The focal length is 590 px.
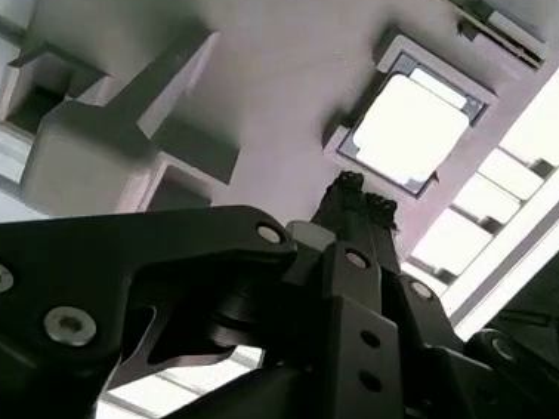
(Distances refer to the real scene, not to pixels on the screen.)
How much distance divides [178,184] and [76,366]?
0.791ft

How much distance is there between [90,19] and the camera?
0.274 m

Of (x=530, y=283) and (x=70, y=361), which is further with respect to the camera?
(x=530, y=283)

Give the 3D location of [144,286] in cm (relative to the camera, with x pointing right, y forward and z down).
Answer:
(-2.1, 9.3, 1.2)

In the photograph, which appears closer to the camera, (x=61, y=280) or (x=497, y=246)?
(x=61, y=280)

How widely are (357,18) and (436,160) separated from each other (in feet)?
0.242

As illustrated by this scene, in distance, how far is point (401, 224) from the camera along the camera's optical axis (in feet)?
1.015

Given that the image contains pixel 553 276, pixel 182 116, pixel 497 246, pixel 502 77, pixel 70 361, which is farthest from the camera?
pixel 553 276

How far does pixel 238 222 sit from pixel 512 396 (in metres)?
0.058

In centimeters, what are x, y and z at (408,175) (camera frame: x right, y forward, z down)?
(6.2, 28.3, -1.6)

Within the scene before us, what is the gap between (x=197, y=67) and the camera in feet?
0.909

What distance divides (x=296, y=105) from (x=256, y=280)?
7.29 inches

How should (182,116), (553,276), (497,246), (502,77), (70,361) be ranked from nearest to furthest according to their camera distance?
(70,361)
(502,77)
(182,116)
(497,246)
(553,276)

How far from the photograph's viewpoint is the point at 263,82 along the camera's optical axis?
28.1cm

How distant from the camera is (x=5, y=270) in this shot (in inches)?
3.08

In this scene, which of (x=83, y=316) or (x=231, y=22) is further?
(x=231, y=22)

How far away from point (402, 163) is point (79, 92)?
153 millimetres

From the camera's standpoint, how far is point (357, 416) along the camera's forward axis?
2.89 inches

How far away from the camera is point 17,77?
251 millimetres

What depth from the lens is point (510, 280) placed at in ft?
1.083

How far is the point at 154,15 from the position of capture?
0.271m

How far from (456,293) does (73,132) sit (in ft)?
0.828

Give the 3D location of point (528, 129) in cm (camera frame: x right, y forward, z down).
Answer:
(12.4, 29.0, -4.0)
